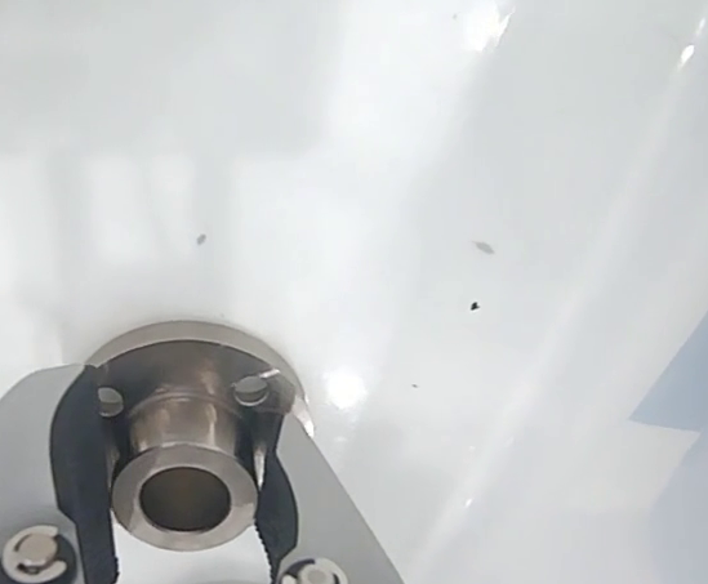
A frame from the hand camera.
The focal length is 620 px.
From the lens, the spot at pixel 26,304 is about 11.7 cm away.
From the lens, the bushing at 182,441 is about 11.3 cm away.
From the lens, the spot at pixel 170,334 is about 12.2 cm away.
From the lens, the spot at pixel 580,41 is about 12.4 cm away.
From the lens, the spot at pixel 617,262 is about 14.2 cm away.
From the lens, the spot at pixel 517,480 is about 16.2 cm away.
